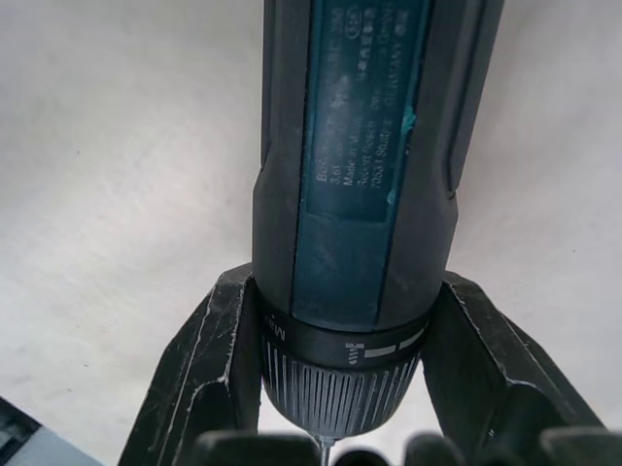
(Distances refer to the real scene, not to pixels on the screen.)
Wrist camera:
Operator: What is the direct line distance between pixel <265, 390> and pixel <178, 234>? Reply in plain English.
Robot: Measured point to point, pixel <265, 390> and pixel <178, 234> are 4.6 cm apart.
Operator: Using depth, how far is pixel <287, 225> from pixel <145, 129>? Reply in plain English.
Robot: Taking depth into account, pixel <287, 225> and pixel <145, 129> are 4.7 cm apart.
Operator: Along the viewing direction, how far away is pixel <355, 311>? Reply in plain English.
Robot: The depth of pixel <355, 311> is 6.6 cm.
